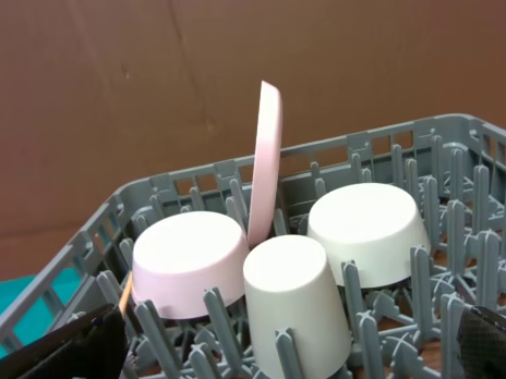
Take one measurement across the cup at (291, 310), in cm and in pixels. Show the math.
True span ≈ 6.4 cm
Endpoints: (248, 318), (342, 302)
Apparent span = √((342 - 248)² + (318 - 302)²) = 95 px
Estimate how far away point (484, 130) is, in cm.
41.7
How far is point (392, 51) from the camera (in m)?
0.533
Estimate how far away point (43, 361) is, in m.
0.064
